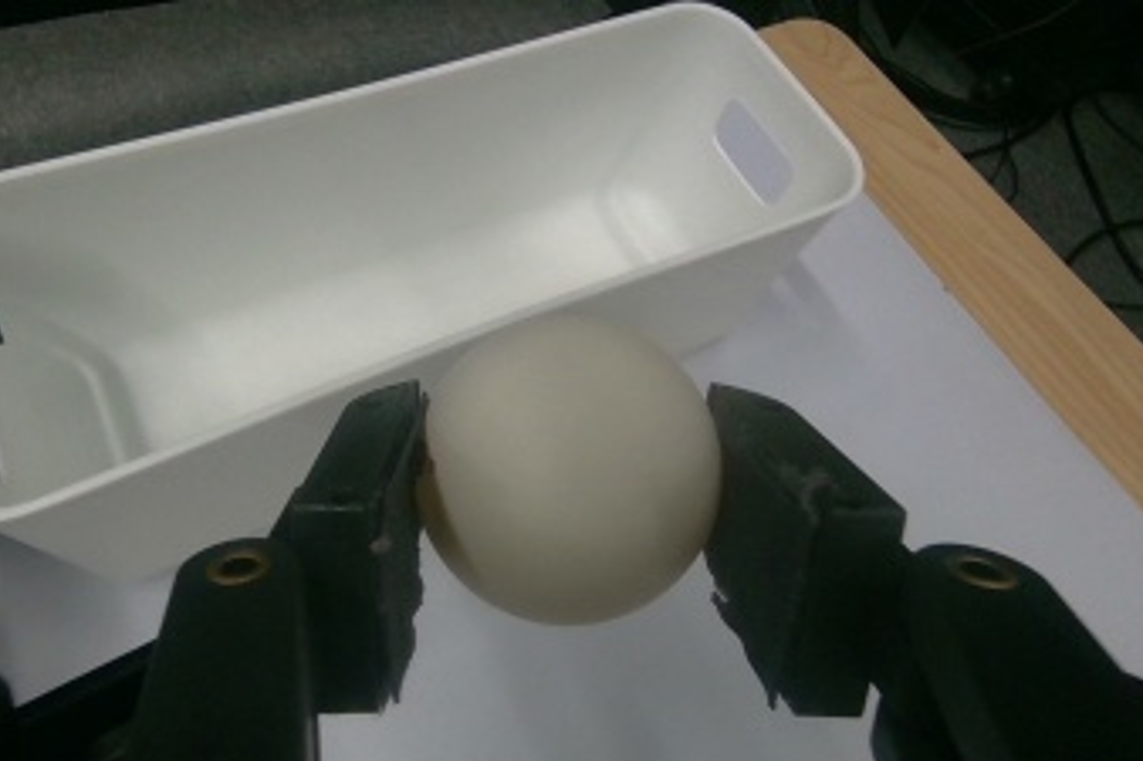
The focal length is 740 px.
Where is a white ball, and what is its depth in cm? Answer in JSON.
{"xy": [566, 495], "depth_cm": 8.3}
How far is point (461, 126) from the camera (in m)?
0.257
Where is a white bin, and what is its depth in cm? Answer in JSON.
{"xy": [248, 265], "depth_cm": 26.8}
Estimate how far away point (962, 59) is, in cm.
134.2
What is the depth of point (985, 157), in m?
1.322
